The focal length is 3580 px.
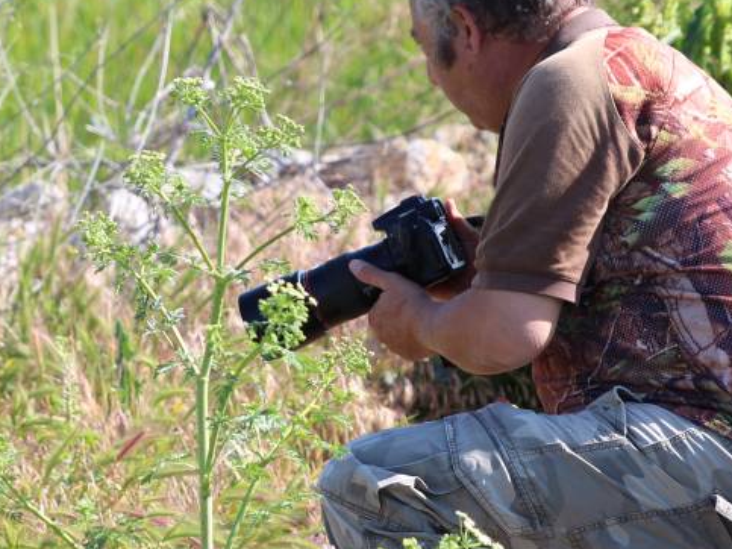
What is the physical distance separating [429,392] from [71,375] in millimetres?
1761

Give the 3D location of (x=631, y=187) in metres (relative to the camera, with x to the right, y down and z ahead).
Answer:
(0.42, -0.14, 5.68)

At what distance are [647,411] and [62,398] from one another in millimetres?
1696

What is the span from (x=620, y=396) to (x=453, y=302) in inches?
12.8

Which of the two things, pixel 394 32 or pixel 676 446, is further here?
pixel 394 32

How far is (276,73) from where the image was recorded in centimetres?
1112

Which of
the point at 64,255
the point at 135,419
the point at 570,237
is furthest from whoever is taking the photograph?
the point at 64,255

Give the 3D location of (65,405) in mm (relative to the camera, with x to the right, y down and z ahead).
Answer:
(-565, 247, 6722)

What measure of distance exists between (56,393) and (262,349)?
3051mm

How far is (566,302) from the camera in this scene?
5.55 metres

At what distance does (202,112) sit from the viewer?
4589 millimetres

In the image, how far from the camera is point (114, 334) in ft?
27.4

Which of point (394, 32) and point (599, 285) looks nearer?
point (599, 285)

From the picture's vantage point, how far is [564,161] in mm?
5432

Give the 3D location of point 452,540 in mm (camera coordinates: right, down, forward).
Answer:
(111, 341, 4587)

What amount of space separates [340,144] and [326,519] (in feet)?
16.4

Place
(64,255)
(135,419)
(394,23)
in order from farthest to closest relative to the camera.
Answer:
(394,23)
(64,255)
(135,419)

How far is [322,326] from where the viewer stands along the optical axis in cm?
605

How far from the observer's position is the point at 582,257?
18.0ft

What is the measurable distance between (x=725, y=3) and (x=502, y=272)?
320cm

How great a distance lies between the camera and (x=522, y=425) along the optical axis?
5.64 meters

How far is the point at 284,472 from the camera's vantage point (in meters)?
7.90

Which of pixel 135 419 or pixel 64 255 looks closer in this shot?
pixel 135 419
